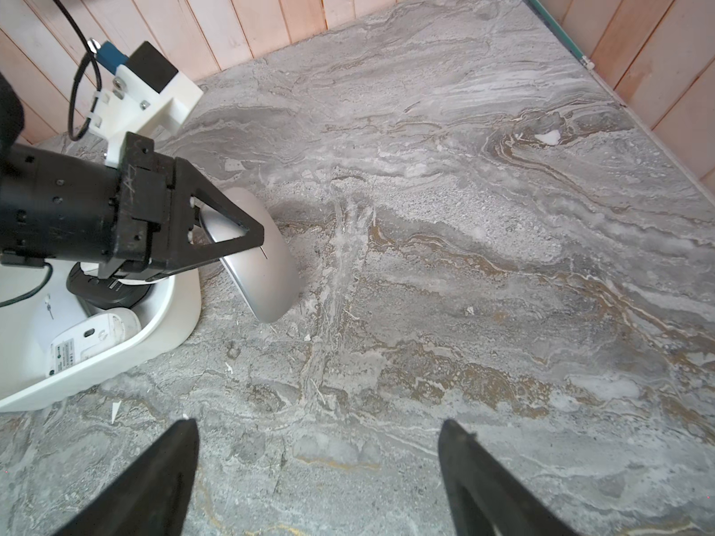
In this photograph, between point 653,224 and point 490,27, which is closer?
point 653,224

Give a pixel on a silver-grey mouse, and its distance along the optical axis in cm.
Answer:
(265, 268), 23.9 cm

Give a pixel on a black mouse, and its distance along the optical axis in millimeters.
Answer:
(110,288), 295 millimeters

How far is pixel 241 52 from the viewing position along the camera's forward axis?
0.477m

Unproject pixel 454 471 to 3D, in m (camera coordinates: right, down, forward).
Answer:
(0.026, 0.053, 0.089)

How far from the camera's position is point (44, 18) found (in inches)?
14.96

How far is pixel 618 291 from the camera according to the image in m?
0.269

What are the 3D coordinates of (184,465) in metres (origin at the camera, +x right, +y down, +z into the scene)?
(-0.050, 0.053, 0.080)

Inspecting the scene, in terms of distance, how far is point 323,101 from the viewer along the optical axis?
41.3 centimetres

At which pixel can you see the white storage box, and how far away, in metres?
(68, 376), 0.228 metres

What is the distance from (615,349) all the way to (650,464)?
0.224 feet

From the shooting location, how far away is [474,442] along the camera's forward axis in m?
0.084

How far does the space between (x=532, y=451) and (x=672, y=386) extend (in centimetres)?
10.4

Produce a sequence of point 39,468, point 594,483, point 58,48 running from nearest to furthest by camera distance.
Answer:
point 594,483
point 39,468
point 58,48

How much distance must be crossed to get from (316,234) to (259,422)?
0.593ft

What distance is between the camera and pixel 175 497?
77mm

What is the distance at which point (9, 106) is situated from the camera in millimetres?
122

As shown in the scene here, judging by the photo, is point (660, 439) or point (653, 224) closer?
point (660, 439)

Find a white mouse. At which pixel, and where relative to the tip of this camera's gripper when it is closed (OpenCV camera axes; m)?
[92, 338], offset (-0.255, 0.017, 0.174)

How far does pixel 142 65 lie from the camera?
0.602ft

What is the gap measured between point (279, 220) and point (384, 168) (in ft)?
0.439
